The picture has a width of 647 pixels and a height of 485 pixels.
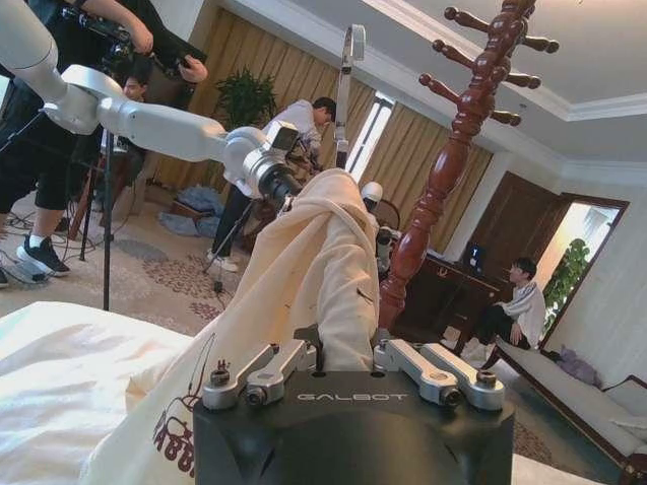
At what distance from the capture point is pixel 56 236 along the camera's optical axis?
2421mm

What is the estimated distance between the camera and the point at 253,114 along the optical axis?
4330 mm

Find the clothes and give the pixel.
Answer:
(305, 274)

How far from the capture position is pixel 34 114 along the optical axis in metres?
1.62

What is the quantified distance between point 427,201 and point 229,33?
15.240ft

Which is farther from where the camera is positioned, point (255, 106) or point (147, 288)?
point (255, 106)

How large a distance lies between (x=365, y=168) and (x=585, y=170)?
2.65 m

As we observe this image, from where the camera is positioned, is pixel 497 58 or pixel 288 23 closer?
pixel 497 58

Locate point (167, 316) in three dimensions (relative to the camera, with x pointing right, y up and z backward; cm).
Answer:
(-86.7, -40.8, -218.3)

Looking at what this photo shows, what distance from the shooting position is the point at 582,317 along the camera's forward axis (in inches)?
158.04

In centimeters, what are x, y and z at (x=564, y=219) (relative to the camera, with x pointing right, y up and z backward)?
(281.4, 26.7, -463.9)

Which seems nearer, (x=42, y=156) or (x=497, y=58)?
(x=497, y=58)

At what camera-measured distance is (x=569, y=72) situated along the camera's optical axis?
328.8cm

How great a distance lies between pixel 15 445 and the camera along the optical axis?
1.520 feet

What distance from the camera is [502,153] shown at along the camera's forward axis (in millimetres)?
4896

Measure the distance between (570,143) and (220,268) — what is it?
3986mm

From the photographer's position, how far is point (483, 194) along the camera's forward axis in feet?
16.03

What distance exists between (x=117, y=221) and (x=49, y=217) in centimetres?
129.6
